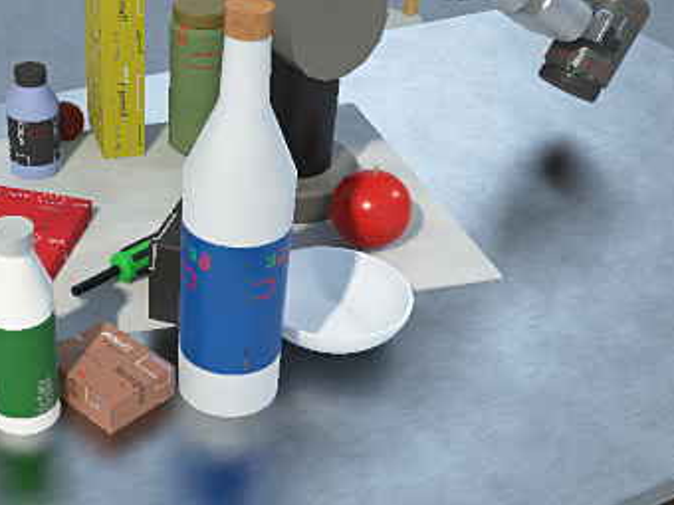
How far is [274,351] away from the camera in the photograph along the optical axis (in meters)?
0.800

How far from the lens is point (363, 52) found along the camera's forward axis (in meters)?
0.976

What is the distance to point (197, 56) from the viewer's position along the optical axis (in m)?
1.055

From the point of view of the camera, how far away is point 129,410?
78.5 centimetres

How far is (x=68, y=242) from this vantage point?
947mm

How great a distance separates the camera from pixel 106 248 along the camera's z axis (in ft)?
3.183

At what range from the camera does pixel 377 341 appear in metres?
0.854
